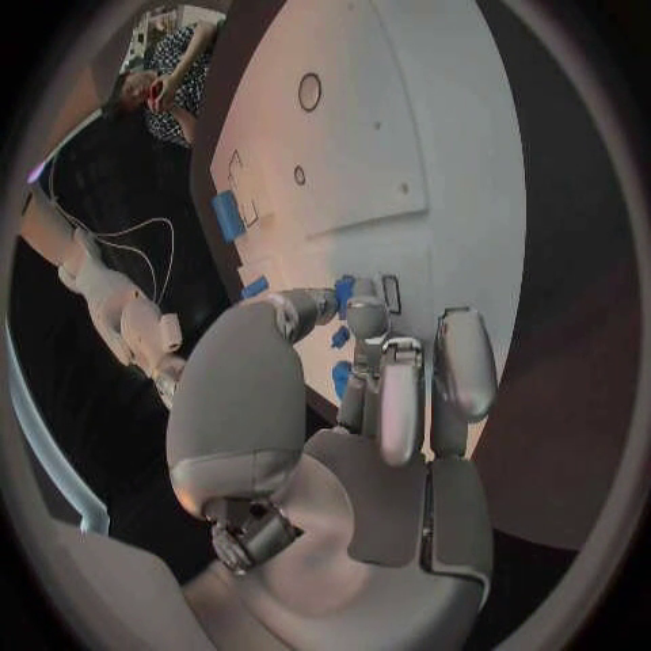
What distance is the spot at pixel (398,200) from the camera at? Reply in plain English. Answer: In camera coordinates, the spot at pixel (398,200) has a depth of 0.09 meters.
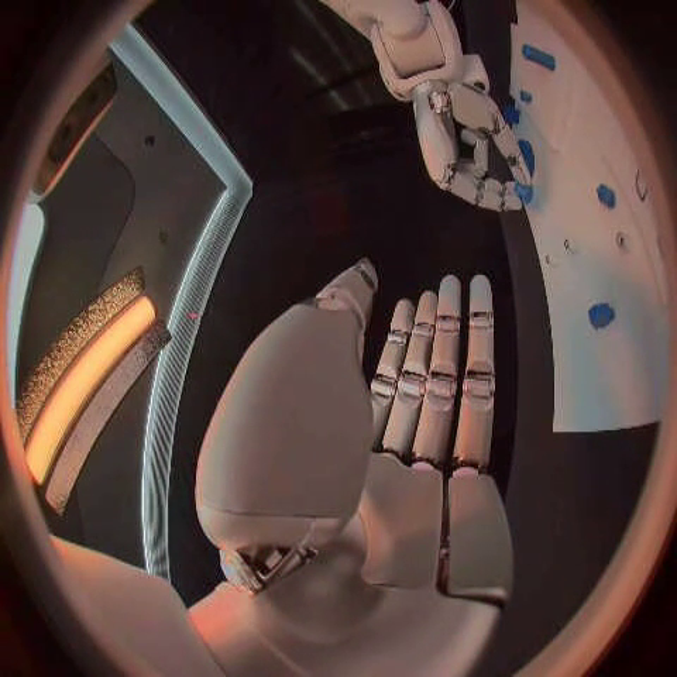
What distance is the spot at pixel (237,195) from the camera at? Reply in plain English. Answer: In camera coordinates, the spot at pixel (237,195) has a depth of 1.43 meters.
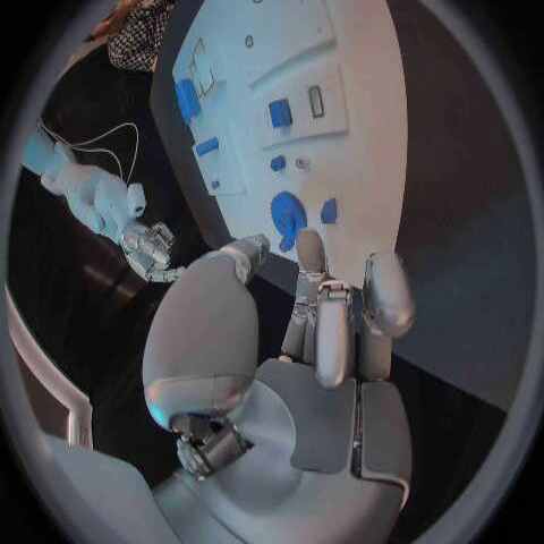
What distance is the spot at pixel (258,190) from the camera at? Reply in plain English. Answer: In camera coordinates, the spot at pixel (258,190) has a depth of 0.24 meters.
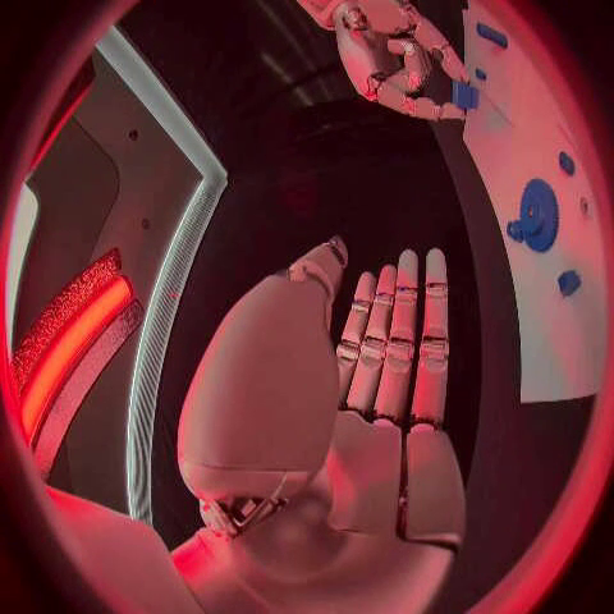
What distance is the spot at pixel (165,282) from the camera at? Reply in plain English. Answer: In camera coordinates, the spot at pixel (165,282) has a depth of 1.05 meters.
